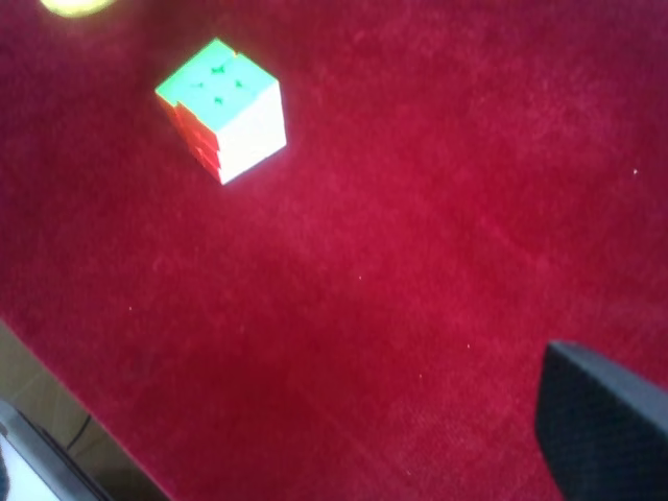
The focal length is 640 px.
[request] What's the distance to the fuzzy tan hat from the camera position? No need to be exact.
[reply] I'd need a view that shows the fuzzy tan hat, and this one doesn't.
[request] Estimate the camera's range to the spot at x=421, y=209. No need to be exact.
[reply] around 43cm
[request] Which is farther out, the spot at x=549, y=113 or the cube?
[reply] the spot at x=549, y=113
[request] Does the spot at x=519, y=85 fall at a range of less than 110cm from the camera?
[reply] yes
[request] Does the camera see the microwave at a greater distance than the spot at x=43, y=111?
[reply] I can't tell, because I don't see any microwave.
